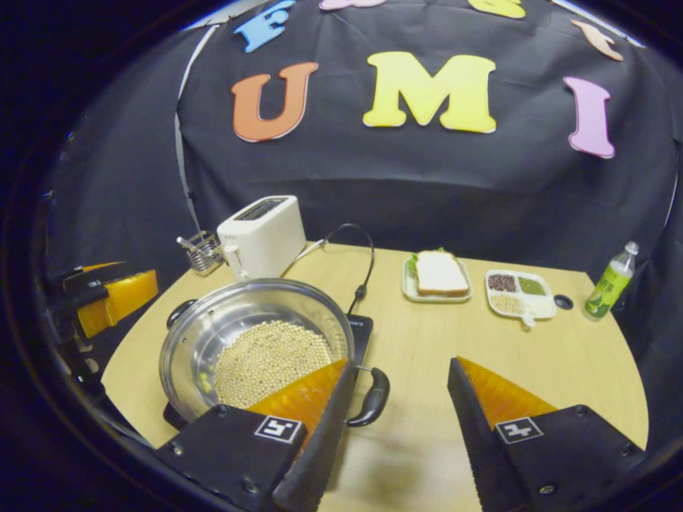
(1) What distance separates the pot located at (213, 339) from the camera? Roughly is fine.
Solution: 30 cm
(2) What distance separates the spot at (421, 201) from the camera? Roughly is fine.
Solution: 66 cm
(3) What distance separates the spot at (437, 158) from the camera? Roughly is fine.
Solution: 58 cm
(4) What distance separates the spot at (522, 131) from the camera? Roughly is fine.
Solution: 45 cm
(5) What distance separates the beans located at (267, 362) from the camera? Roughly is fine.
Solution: 29 cm
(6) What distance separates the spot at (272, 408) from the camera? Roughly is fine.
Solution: 9 cm
